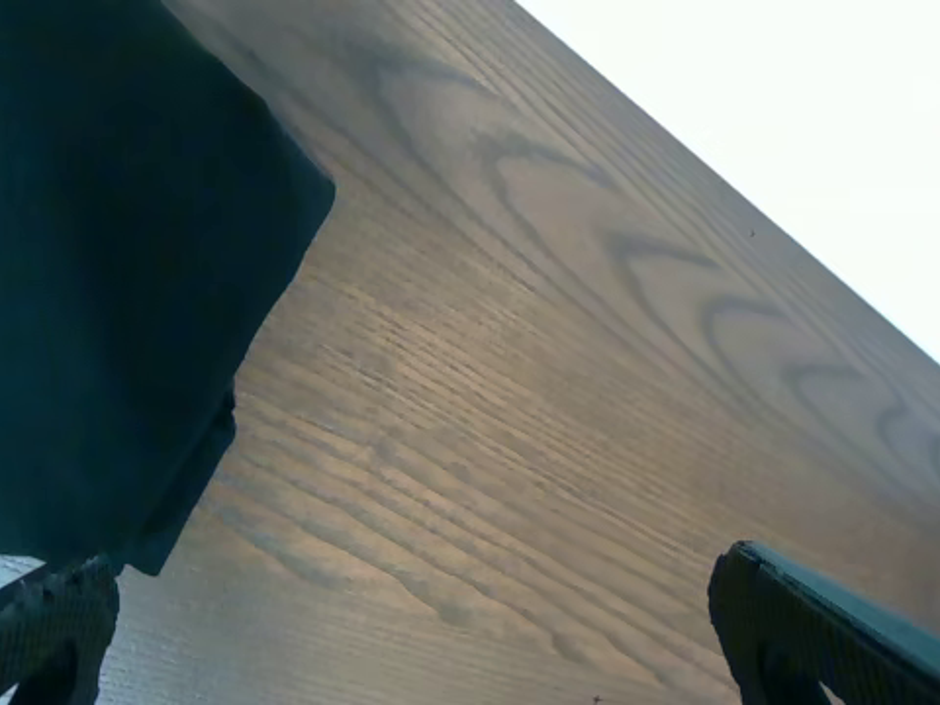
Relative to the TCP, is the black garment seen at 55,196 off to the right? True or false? False
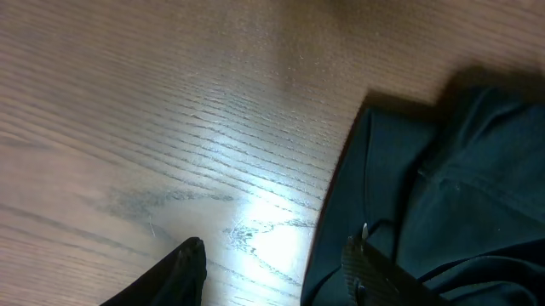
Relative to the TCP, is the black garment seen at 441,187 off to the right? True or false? True
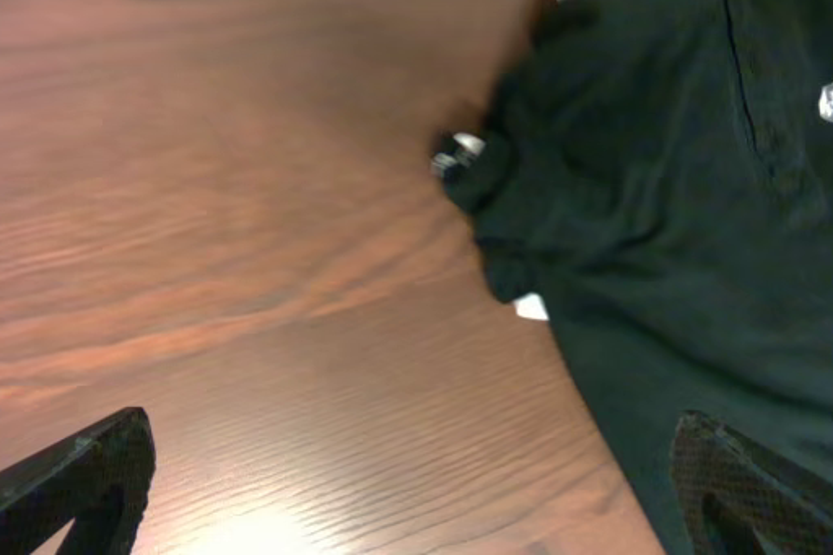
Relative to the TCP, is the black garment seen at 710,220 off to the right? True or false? True
